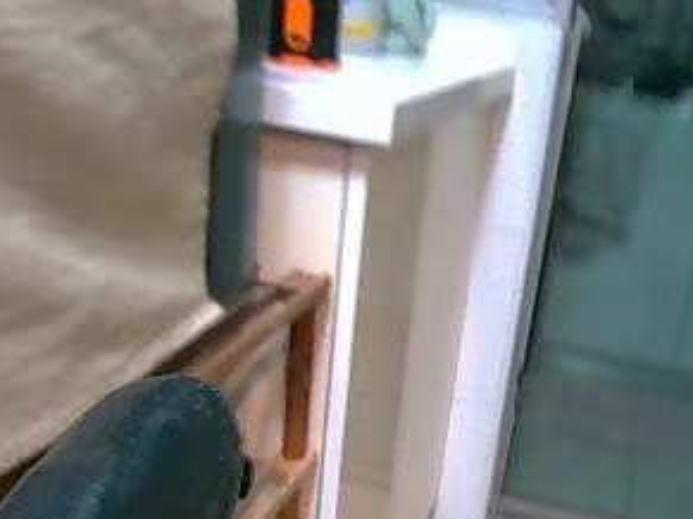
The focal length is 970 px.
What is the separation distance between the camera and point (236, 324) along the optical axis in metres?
0.770

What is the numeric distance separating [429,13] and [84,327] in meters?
0.804

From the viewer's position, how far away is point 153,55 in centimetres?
55.5

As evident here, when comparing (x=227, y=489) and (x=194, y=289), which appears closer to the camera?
(x=227, y=489)

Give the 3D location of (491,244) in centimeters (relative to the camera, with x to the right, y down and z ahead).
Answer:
(20.3, -2.1, 133.5)

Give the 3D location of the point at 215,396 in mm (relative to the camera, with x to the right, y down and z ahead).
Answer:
(-13, 14, 97)

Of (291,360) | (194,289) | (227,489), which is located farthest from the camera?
(291,360)

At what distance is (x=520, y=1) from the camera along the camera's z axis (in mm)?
1258

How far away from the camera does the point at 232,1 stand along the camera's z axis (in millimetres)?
630

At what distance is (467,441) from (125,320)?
92.3cm

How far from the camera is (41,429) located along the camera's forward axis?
517 mm

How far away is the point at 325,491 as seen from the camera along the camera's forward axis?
944 millimetres

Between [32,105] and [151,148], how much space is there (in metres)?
0.105

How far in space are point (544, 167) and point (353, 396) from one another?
1.685 ft

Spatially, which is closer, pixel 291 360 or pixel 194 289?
pixel 194 289

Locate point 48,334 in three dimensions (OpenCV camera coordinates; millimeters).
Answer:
(-147, 39, 511)

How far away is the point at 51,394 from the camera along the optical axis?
20.52 inches

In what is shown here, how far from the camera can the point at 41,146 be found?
0.487 m

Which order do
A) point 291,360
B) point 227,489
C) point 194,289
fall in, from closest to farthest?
1. point 227,489
2. point 194,289
3. point 291,360

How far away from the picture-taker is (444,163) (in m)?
1.089

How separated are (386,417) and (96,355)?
1.834 ft

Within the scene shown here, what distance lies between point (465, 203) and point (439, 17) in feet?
0.840
